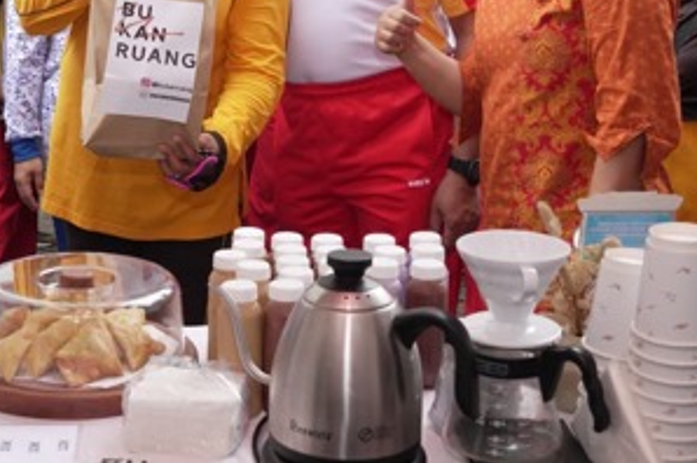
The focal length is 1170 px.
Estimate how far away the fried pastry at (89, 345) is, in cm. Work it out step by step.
Edges: (84, 314), (101, 381)
True size ≈ 10.3 cm
Size in the image = √((101 − 84)² + (381 − 314)²) = 69 px
Distance from the camera = focal length × true size ÷ size in the image = 1170 × 10.3 ÷ 69 = 174.7 cm
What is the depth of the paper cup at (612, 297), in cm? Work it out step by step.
Edges: (627, 247), (601, 358)
True size ≈ 15.3 cm
Size in the image = √((627 − 601)² + (358 − 247)²) = 114 px
Distance from the camera = focal length × true size ÷ size in the image = 1170 × 15.3 ÷ 114 = 157.0 cm
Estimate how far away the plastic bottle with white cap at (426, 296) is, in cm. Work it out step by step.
Edges: (426, 256), (426, 389)
True size ≈ 19.1 cm
Size in the image = 389 − 256 = 133 px
Distance from the camera = focal length × true size ÷ size in the image = 1170 × 19.1 ÷ 133 = 168.0 cm
